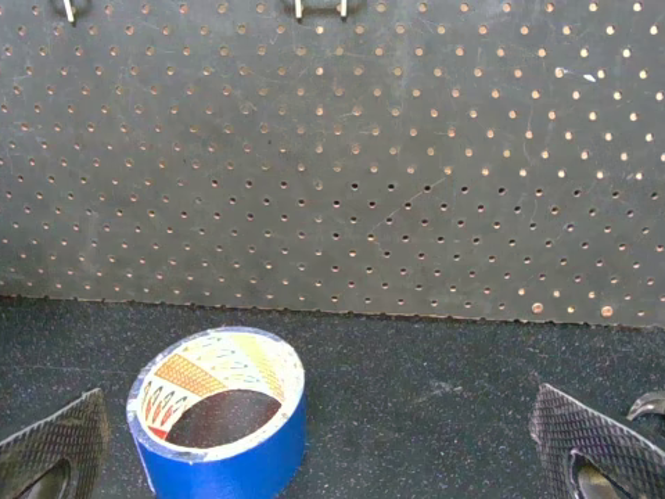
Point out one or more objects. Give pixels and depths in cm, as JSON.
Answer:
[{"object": "tape roll", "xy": [216, 413], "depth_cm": 27.7}]

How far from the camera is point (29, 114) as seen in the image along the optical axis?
1.061ft

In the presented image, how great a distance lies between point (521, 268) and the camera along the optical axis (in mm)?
334

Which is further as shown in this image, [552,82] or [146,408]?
[552,82]

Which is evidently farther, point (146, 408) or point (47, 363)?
point (47, 363)

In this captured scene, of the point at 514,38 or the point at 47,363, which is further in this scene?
the point at 47,363

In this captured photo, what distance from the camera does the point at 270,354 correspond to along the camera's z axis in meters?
0.27

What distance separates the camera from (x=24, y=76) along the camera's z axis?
31.5 cm

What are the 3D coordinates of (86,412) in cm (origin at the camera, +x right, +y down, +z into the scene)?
(-4.8, 3.2, 8.7)

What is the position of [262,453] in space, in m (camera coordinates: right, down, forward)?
(-0.033, 0.097, 0.214)

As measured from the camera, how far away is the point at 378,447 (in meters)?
0.26

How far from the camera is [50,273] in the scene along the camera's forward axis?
1.214ft

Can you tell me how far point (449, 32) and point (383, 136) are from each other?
0.07 meters

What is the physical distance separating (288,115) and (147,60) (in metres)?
0.10

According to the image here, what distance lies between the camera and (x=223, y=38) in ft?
0.97

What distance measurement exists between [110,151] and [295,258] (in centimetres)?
15.8

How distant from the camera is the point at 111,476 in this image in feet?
0.79

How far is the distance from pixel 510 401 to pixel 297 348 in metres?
0.14
